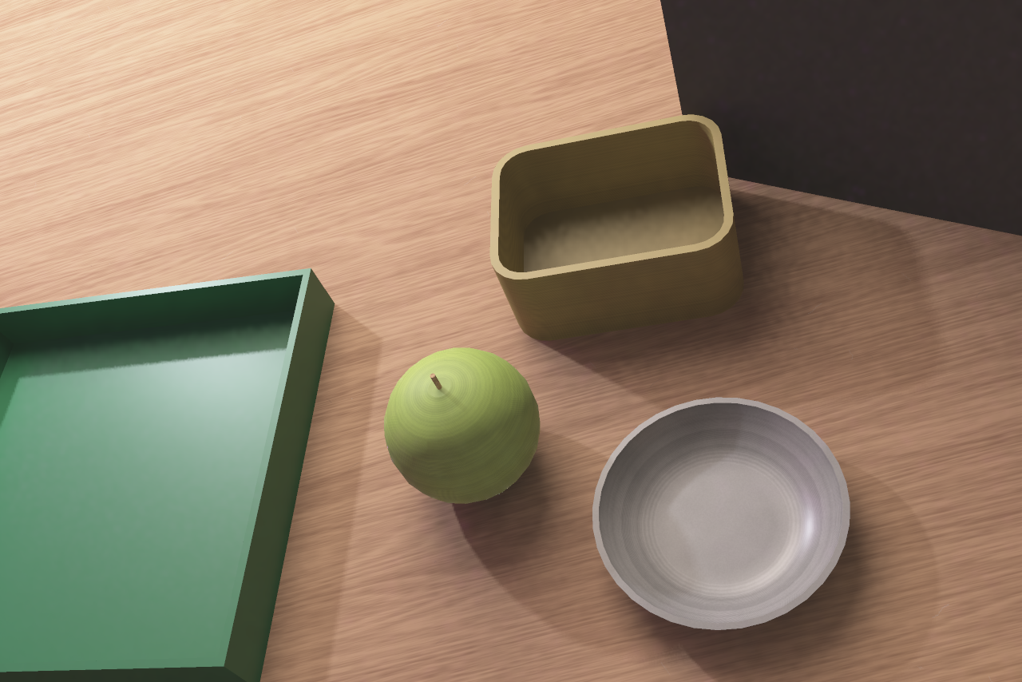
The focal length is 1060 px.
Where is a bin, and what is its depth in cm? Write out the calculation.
Pixel: (612, 218)
Opposite edges: (596, 132), (626, 329)
Size in pixels = sqrt((626 - 596)^2 + (329 - 132)^2) = 199 px
Physical size ≈ 11.0 cm
Distance = focal length * physical size / size in pixels = 1060 * 11.0 / 199 = 58.6 cm
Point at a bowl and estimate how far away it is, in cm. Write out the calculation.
Pixel: (721, 513)
Opposite edges: (592, 513), (849, 513)
Size in pixels = 849 - 592 = 257 px
Physical size ≈ 11.3 cm
Distance = focal length * physical size / size in pixels = 1060 * 11.3 / 257 = 46.6 cm
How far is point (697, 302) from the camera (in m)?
0.55
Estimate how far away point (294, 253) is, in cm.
67.5
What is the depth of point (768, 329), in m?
0.55
